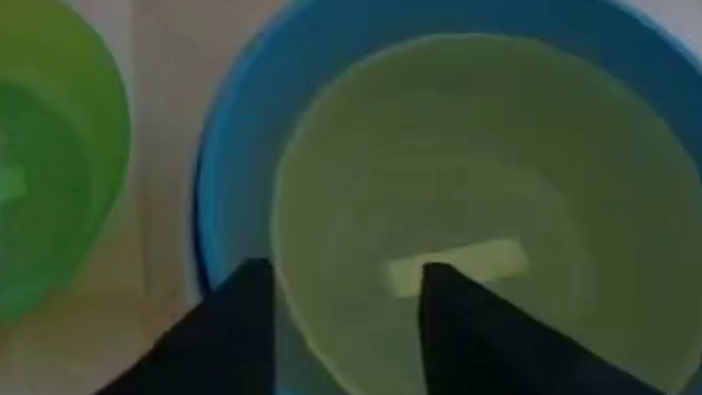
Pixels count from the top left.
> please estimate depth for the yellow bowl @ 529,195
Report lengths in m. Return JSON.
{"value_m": 0.216}
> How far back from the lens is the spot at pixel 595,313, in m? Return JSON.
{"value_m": 0.203}
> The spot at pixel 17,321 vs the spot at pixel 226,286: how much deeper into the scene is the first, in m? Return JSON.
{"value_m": 0.117}
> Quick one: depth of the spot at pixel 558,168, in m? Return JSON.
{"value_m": 0.217}
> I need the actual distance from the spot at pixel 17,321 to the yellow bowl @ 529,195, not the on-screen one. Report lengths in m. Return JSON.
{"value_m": 0.169}
